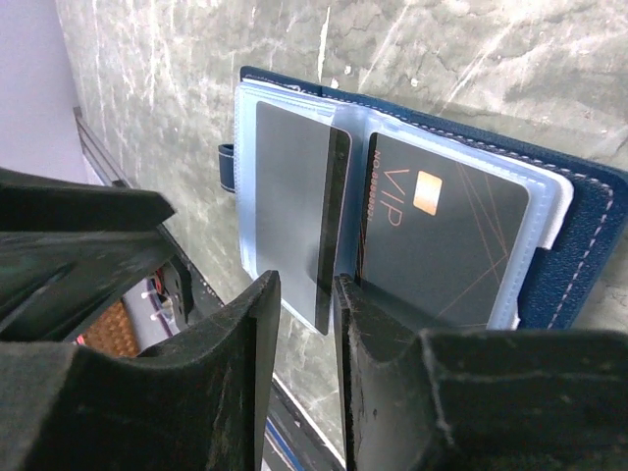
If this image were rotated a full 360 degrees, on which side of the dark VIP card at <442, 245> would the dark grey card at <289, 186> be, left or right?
Left.
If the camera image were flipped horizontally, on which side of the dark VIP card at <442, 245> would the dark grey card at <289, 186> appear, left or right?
Right.
